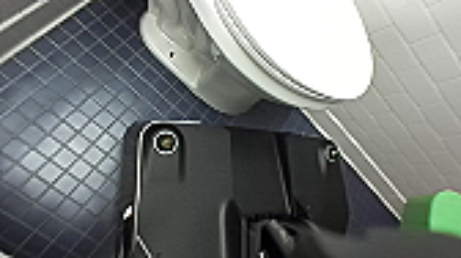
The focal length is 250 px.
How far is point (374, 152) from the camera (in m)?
1.18
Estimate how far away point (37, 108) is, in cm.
69.8
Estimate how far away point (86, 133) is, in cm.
74.4
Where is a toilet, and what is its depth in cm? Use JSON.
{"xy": [251, 50], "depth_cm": 47.7}
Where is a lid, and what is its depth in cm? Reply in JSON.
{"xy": [305, 34], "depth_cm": 54.1}
